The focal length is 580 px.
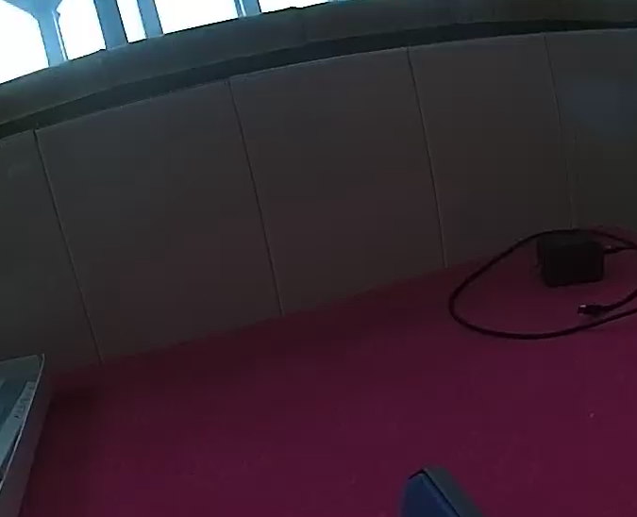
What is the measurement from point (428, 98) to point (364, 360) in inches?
11.86

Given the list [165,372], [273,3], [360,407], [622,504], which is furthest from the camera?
[273,3]

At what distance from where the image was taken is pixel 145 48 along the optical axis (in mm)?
555

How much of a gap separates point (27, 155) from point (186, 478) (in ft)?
1.152

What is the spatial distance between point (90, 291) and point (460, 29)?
0.530 metres

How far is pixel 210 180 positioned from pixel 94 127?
0.126m

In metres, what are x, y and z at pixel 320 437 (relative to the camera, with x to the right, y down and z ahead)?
(0.005, 0.123, 0.395)

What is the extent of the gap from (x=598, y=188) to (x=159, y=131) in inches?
21.97

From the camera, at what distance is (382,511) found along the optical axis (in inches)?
12.30

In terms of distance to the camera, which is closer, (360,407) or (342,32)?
(360,407)

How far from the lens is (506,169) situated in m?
0.665

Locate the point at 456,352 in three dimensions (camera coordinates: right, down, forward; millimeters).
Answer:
(118, 76, 479)

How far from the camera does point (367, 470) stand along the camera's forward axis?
35.2 cm

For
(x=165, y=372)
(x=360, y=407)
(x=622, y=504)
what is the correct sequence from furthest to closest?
(x=165, y=372), (x=360, y=407), (x=622, y=504)

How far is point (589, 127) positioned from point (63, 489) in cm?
71.3

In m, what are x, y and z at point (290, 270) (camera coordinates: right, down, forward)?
(-0.030, 0.012, 0.614)

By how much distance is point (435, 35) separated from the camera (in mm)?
658

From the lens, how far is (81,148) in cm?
52.7

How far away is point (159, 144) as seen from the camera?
54.8cm

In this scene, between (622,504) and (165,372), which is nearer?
(622,504)

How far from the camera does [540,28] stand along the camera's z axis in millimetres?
700

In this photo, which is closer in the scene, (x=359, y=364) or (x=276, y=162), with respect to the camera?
(x=359, y=364)

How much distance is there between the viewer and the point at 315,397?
0.447 metres
